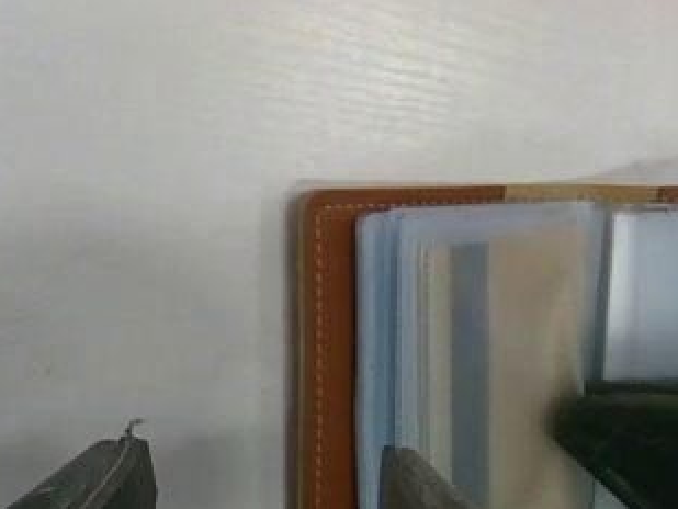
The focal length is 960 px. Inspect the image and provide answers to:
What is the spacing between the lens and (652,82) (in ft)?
0.832

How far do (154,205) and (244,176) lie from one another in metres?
0.020

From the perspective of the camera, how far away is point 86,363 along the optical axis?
0.174 meters

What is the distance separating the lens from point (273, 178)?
193 millimetres

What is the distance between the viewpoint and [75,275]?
17.1 cm

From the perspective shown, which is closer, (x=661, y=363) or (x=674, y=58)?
(x=661, y=363)

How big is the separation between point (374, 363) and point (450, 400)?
2.2 centimetres

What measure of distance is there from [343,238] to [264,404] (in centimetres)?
3.8

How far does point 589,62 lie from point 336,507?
0.406 feet

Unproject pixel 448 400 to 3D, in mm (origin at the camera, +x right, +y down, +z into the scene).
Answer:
(24, 32, 207)

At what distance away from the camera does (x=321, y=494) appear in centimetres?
19.7

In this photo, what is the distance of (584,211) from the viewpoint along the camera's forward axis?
9.04 inches

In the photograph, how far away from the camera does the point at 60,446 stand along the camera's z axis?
0.563ft

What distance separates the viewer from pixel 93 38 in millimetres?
171

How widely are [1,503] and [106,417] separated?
0.025 m

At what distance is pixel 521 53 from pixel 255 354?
95 millimetres

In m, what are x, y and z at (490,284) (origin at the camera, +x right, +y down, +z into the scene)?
(0.033, 0.007, 0.211)

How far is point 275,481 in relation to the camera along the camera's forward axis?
199 millimetres

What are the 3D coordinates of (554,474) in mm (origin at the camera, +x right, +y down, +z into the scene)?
(52, 54, 228)
